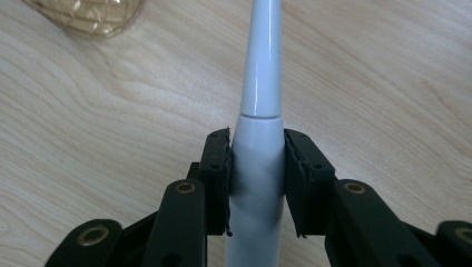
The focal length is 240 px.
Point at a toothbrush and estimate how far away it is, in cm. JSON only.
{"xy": [256, 189], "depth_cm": 8.8}
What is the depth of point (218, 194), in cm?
7.6
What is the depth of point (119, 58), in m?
0.17
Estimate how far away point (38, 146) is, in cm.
15.9
